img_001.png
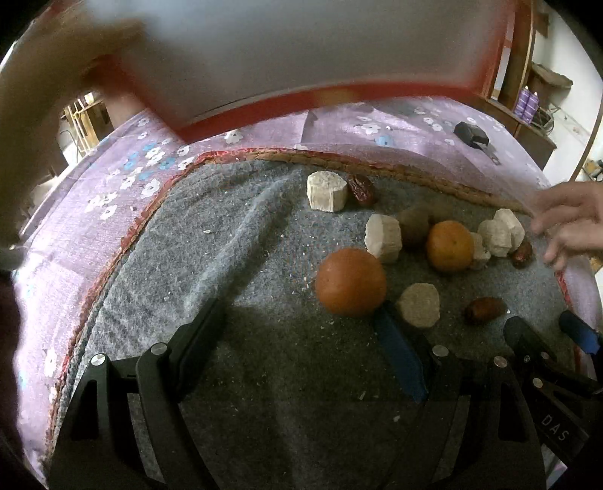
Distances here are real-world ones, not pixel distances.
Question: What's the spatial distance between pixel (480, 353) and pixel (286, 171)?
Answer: Around 7.6 in, point to point.

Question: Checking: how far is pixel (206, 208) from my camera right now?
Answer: That's 6.5 in.

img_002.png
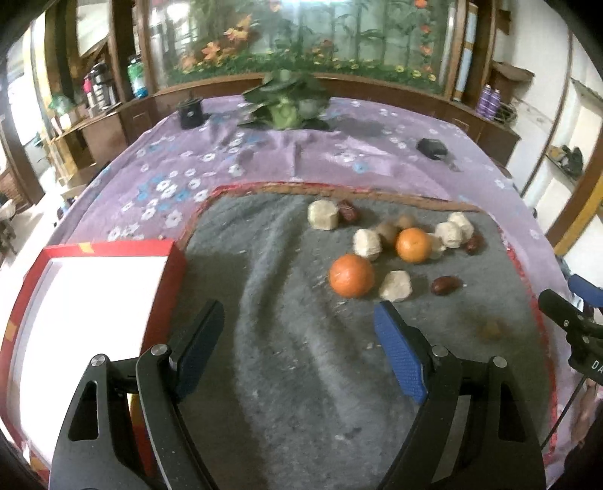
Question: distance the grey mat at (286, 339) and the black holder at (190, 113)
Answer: Somewhere around 19.4 in.

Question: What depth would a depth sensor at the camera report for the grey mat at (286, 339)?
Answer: Estimated at 6.2 in.

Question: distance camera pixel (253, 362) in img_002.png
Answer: About 5.7 in from the camera.

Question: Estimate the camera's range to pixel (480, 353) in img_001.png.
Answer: The camera is 3.8 in from pixel (480, 353) in img_001.png.

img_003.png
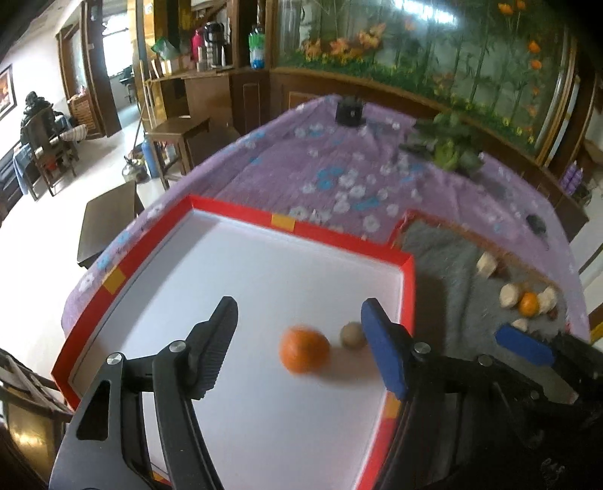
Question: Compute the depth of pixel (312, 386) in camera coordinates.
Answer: That's 5.9 in.

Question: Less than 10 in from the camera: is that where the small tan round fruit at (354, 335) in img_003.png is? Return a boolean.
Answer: true

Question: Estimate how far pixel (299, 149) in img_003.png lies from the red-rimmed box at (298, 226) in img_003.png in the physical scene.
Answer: About 8.3 in, straight-line.

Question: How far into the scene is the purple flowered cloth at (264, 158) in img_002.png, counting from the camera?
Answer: Roughly 12.8 in.

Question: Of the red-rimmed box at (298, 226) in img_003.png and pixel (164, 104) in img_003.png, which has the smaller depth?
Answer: I'd say the red-rimmed box at (298, 226) in img_003.png.

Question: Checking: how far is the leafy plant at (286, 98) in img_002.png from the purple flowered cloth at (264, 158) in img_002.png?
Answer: Around 5.2 in, point to point.

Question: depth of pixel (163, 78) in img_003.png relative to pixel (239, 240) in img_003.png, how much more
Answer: Roughly 37.6 in.

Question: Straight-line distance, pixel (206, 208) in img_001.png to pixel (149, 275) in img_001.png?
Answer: That's roughly 2.6 in.

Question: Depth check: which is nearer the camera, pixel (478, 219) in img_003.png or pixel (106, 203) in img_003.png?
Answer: pixel (478, 219) in img_003.png

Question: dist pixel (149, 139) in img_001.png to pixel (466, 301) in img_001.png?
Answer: I'd say 16.4 in.

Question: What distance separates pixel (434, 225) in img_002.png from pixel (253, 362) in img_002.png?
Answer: It's about 9.3 in.

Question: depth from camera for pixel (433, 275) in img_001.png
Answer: Roughly 5.2 in from the viewpoint.

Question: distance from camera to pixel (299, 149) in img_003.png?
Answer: Close to 15.1 in.

